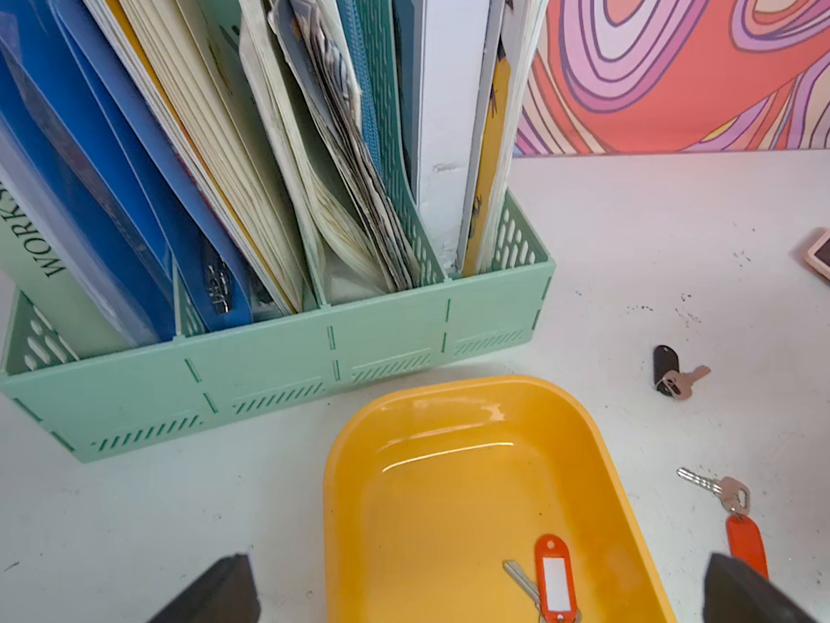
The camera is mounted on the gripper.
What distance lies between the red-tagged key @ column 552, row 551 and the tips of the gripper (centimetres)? about 23.8 cm
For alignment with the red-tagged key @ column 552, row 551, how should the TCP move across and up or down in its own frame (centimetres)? 4.9 cm right, then 17.9 cm down
